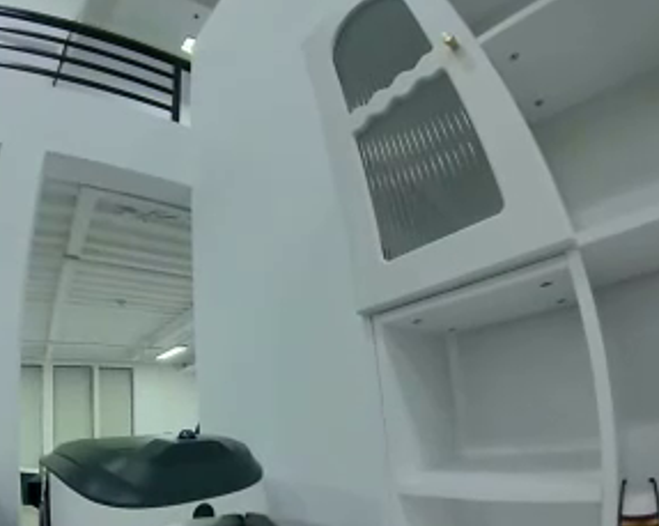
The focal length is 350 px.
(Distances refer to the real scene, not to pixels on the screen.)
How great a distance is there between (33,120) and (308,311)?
1.689 meters

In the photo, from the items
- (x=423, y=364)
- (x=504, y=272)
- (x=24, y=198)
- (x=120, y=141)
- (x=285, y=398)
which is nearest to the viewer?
(x=504, y=272)

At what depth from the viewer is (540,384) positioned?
1.817 ft

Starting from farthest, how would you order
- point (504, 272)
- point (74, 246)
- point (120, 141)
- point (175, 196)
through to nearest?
1. point (74, 246)
2. point (175, 196)
3. point (120, 141)
4. point (504, 272)

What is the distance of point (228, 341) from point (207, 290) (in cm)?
32.4

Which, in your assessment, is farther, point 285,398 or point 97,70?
point 97,70

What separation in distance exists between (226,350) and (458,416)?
0.970 metres

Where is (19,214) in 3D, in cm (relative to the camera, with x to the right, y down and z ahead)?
(-131.1, -28.6, 115.7)

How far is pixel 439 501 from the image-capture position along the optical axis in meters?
0.498

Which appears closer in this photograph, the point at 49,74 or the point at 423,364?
the point at 423,364

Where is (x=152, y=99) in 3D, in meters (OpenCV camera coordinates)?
(-1.178, -1.216, 2.226)

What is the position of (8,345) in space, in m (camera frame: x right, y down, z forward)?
(-1.215, 0.262, 0.939)

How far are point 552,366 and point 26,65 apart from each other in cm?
288.9

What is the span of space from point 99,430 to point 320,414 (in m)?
5.165

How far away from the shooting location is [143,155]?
1756mm

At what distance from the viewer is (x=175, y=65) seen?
251.5cm

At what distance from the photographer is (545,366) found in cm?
55.7

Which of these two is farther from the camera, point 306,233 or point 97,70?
point 97,70

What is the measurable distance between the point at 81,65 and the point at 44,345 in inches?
172.34

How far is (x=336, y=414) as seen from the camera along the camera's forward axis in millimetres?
860

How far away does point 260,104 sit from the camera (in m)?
1.472

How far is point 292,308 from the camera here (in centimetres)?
107.0

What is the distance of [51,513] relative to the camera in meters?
0.487
